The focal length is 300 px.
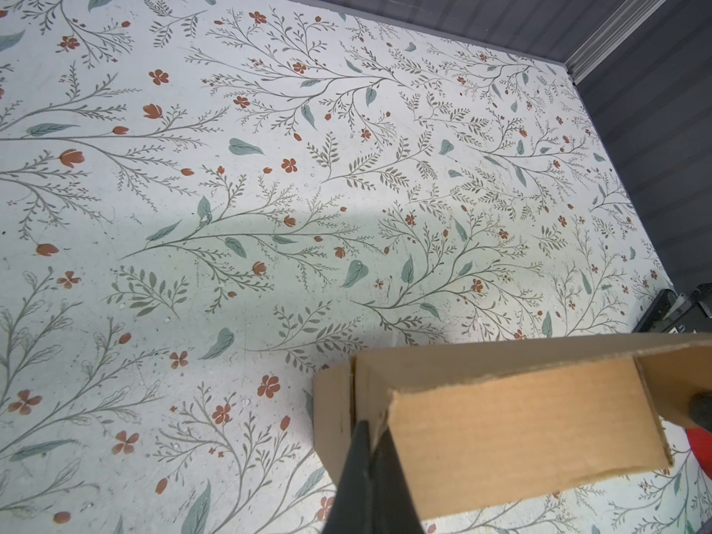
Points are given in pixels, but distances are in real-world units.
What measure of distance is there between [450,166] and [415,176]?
62 millimetres

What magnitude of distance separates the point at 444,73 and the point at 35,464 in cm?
57.1

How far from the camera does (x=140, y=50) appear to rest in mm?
298

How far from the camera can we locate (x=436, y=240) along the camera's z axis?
0.342m

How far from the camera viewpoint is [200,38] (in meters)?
0.325

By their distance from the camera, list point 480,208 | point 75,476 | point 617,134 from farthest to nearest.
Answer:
point 617,134
point 480,208
point 75,476

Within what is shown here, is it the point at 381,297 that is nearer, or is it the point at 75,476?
the point at 75,476

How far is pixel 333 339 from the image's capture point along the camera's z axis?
10.57 inches

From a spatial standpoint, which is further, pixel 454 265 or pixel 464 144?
pixel 464 144

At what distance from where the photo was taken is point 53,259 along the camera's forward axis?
224 millimetres

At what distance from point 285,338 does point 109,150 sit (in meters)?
0.208

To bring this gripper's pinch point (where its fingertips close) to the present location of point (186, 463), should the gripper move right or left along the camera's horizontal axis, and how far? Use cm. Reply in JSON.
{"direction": "left", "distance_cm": 12.0}

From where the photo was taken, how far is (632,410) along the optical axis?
12.6 cm

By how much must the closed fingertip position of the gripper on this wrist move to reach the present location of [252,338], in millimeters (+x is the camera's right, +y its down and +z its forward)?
(-88, 4, 153)

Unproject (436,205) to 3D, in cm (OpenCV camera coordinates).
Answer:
(9.8, -6.9, 35.8)

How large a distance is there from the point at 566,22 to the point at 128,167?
2.475 feet

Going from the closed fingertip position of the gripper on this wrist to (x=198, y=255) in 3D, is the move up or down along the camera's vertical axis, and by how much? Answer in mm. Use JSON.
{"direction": "up", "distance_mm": 59}

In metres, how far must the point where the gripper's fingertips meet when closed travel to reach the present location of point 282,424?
0.166

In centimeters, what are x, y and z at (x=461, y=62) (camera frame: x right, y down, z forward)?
(17.2, -30.9, 47.6)

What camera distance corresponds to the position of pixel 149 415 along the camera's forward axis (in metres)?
0.212

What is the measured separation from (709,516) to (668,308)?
247mm

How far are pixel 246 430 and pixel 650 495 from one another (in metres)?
0.449

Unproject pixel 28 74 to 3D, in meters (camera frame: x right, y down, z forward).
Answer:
(-0.268, -0.148, 0.259)

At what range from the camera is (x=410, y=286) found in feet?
1.019

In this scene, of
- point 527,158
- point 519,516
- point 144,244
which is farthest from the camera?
point 527,158

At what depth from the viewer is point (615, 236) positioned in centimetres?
46.3

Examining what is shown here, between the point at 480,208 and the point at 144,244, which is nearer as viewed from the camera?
the point at 144,244
